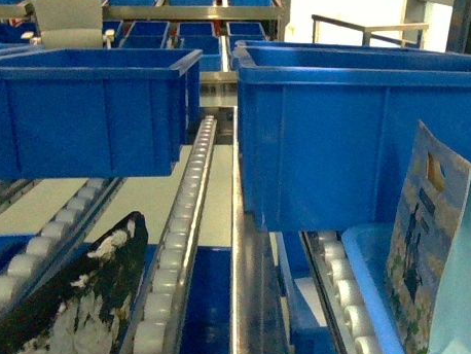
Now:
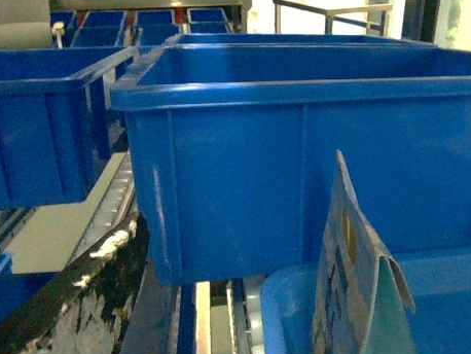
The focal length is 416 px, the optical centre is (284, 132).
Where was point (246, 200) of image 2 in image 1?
[334, 164]
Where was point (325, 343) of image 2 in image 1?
[404, 267]
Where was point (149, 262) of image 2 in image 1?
[247, 215]
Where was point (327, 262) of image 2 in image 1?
[408, 205]
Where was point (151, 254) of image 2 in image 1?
[254, 205]
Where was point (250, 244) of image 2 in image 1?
[333, 202]
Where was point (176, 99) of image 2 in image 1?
[291, 77]
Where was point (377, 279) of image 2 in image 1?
[469, 186]
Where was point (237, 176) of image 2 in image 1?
[329, 143]
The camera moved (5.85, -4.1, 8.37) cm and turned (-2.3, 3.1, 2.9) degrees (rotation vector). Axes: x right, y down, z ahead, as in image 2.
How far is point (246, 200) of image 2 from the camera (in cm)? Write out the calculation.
In image 1: (334, 164)
Lens distortion: small
Without the rotation = (334, 164) rotated by (2.3, -3.1, -2.9) degrees = (312, 145)
Shift in x = 312 - 246 = 66 px
Pixels from centre = 312 - 284 = 28 px
Depth = (focal length · move right - pixels from centre · move ahead) / shift = (416 · 5.85 - 28 · 8.37) / 66 = (2433.6 - 234.36) / 66 = 2199.24 / 66 = 33.3 cm
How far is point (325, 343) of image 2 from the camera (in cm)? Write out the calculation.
In image 1: (404, 267)
Lens distortion: small
Without the rotation = (404, 267) rotated by (2.3, -3.1, -2.9) degrees = (385, 242)
Shift in y = 242 - 343 = -101 px
Pixels from centre = 242 - 132 = 110 px
Depth = (focal length · move down - pixels from centre · move ahead) / shift = (416 · (-4.1) - 110 · 8.37) / (-101) = (-1705.6 - 920.7) / (-101) = -2626.3 / (-101) = 26.0 cm
